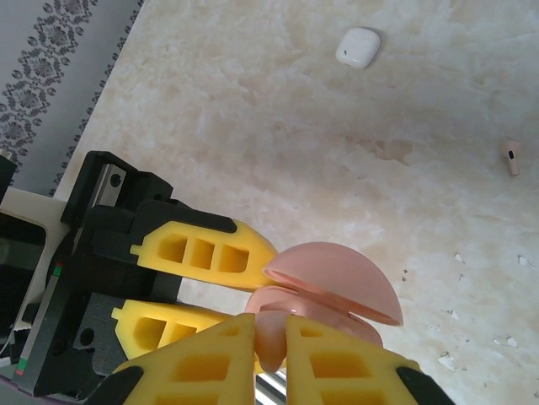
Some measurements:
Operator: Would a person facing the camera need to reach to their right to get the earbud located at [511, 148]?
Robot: no
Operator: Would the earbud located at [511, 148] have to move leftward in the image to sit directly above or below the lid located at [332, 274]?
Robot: yes
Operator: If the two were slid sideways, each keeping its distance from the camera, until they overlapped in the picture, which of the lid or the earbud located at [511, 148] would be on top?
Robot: the lid
